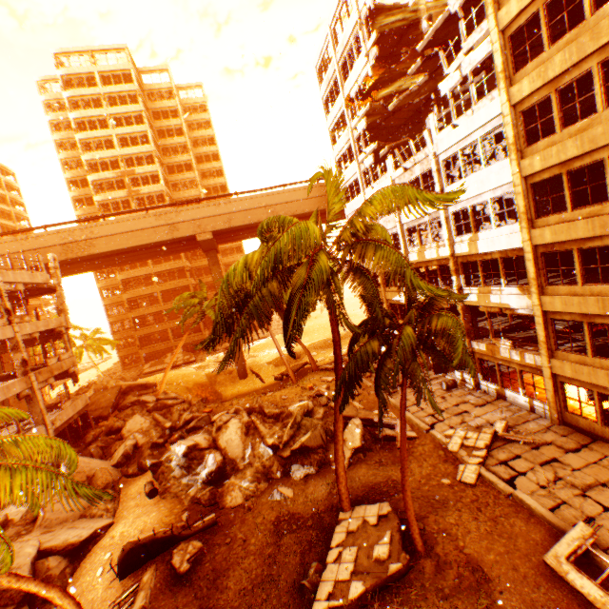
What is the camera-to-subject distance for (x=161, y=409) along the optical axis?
2306 cm

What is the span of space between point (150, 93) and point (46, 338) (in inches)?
1863

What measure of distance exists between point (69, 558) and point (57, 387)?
48.1 meters

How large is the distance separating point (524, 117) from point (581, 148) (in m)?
6.33

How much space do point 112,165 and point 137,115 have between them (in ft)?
28.3

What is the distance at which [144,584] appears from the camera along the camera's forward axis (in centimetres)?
985

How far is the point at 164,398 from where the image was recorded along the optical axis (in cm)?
2470

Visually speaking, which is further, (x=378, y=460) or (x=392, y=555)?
(x=378, y=460)

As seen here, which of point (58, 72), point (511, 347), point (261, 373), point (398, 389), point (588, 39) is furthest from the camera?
point (58, 72)

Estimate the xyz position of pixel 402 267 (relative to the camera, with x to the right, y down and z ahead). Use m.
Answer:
(2.67, -0.99, 8.24)

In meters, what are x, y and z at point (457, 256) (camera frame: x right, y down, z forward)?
(9.23, -2.90, 18.41)

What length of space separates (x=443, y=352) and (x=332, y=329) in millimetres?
3424

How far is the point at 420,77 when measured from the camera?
24.9m

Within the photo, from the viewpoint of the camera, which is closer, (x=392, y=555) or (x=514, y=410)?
(x=392, y=555)

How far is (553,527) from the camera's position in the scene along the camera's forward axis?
9867 millimetres

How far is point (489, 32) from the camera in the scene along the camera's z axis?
1301 cm

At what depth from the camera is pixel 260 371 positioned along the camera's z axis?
128 ft

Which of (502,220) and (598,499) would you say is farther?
(502,220)

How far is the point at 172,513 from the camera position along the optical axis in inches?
548

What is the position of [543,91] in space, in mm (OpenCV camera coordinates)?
(9247, -8218, 11766)

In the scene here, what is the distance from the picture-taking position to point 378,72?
2445cm

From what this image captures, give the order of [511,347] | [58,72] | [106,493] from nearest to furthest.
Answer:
1. [106,493]
2. [511,347]
3. [58,72]

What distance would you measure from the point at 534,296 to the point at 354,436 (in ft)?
35.6
